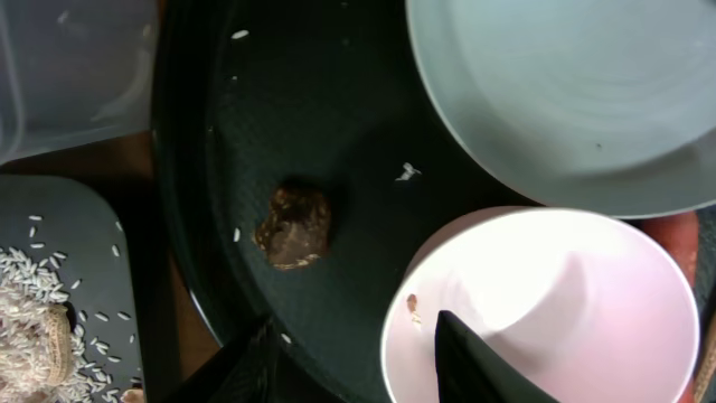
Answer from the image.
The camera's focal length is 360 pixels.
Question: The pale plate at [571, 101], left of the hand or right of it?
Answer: right

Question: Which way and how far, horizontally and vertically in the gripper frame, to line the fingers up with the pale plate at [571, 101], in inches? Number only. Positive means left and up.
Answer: (-3.8, 1.6)

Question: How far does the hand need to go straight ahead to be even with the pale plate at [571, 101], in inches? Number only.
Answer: 3.7

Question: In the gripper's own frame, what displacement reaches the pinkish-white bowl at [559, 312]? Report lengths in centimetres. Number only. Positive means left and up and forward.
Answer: (-9.9, -5.4, 6.4)

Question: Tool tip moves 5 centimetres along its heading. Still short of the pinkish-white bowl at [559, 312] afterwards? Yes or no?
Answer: Yes

